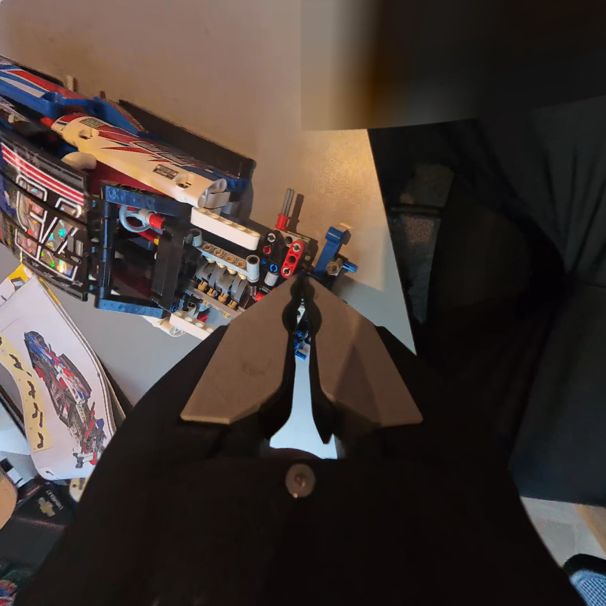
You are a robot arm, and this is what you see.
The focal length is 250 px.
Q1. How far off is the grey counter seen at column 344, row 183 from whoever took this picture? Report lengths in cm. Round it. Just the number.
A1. 15

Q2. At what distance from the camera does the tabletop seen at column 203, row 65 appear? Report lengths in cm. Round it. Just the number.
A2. 15

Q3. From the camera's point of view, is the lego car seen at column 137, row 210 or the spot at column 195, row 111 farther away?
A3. spot at column 195, row 111

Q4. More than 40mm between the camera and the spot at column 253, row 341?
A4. yes

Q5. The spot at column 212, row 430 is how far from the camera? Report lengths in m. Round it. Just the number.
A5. 0.06

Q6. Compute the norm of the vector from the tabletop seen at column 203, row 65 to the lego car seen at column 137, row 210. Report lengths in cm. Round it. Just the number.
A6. 10

